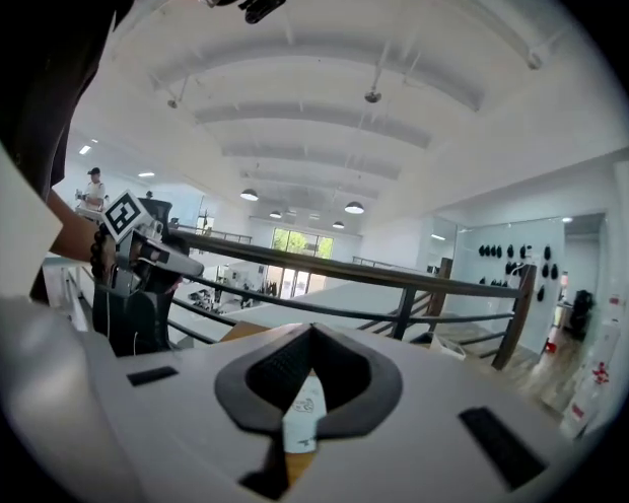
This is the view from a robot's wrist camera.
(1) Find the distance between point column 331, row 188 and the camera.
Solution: I'd estimate 531.3 cm.
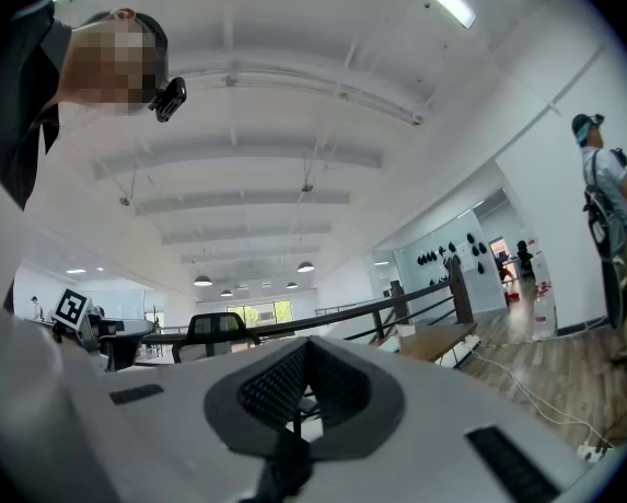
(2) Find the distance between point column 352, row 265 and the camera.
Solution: I'd estimate 492.1 cm.
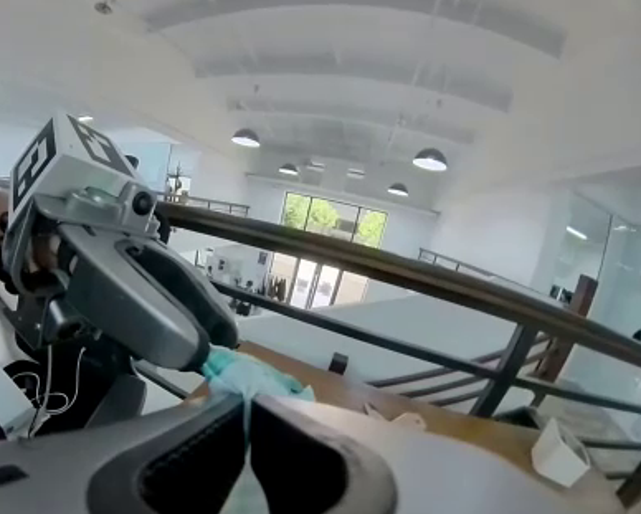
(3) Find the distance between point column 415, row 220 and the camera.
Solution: I'd estimate 652.5 cm.
